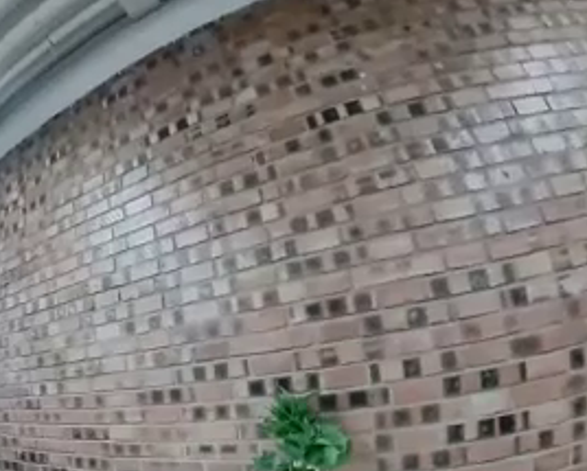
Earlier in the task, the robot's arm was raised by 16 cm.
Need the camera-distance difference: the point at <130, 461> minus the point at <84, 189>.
-323 mm.
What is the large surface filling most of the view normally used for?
Enclosing or dividing a space
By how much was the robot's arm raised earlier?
The arm was raised by 16 cm.
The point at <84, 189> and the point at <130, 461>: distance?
1059 mm.
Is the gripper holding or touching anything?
No gripper can be seen in the photo, and nothing appears to be held.
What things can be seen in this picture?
A brick wall, green leaves and part of a pale ceiling
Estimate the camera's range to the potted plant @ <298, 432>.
689 mm.
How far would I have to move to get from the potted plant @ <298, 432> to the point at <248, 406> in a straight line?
218 mm.
